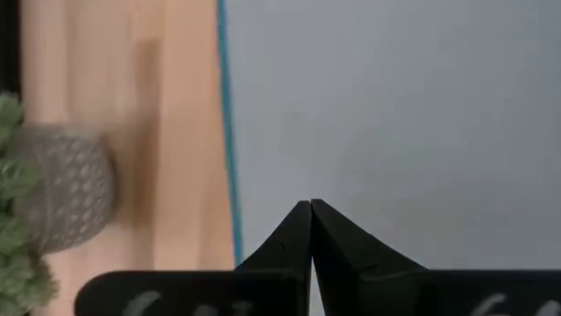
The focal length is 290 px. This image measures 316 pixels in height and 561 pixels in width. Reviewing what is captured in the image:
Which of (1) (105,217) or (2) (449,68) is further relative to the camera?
(1) (105,217)

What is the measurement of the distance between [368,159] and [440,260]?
4.9 cm

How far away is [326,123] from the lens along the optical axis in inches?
5.27

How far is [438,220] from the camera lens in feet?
0.371

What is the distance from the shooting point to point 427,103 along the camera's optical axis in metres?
0.112

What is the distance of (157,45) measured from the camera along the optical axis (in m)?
0.190

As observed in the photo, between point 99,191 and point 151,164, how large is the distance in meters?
0.041

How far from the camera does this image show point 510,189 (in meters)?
0.101

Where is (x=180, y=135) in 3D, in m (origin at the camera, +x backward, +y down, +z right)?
(-0.186, -0.014, -0.063)

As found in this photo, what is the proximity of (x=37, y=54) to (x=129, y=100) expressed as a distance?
0.509 ft

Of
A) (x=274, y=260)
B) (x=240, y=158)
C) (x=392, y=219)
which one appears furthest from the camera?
(x=240, y=158)

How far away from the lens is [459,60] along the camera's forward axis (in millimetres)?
105

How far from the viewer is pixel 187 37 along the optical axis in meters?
0.175

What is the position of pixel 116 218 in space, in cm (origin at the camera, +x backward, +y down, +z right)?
(-23.4, 4.8, -13.2)

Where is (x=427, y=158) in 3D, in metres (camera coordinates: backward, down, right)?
(-0.114, 0.000, 0.057)

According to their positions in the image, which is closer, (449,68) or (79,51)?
(449,68)

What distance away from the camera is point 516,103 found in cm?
9.8

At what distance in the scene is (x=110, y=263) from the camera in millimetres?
245

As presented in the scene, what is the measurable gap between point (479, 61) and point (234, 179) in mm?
124

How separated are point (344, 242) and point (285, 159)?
8.0 cm

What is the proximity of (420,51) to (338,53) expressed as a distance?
33mm

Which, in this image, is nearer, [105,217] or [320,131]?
[320,131]

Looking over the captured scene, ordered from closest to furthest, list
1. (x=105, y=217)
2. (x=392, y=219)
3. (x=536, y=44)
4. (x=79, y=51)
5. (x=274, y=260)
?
1. (x=274, y=260)
2. (x=536, y=44)
3. (x=392, y=219)
4. (x=105, y=217)
5. (x=79, y=51)
